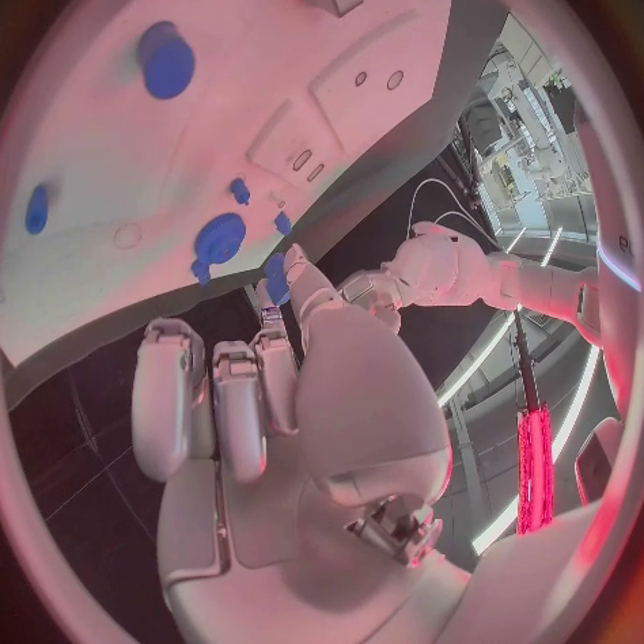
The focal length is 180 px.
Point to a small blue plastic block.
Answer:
(277,277)

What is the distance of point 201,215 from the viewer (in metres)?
0.136

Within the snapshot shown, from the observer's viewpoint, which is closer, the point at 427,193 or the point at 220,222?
the point at 220,222

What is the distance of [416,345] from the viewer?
117.1cm

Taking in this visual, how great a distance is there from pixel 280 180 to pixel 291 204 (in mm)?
63

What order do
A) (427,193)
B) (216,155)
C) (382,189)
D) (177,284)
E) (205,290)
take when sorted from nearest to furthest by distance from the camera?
(216,155) < (177,284) < (205,290) < (382,189) < (427,193)

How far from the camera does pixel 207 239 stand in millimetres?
155

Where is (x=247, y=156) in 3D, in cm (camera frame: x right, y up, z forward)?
(-6.0, 10.9, 12.1)

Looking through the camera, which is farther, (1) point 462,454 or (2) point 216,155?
(1) point 462,454

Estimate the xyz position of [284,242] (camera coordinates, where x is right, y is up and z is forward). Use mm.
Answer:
(-72, 124, 340)

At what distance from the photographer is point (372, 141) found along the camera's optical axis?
8.15 inches

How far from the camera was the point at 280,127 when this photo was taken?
110 mm

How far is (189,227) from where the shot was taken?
0.135 meters

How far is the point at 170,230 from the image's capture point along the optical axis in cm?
11.8

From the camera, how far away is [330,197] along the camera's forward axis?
30.2 cm

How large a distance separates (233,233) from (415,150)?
0.409 metres

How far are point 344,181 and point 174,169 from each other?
26.2 cm

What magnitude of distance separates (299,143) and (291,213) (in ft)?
0.420
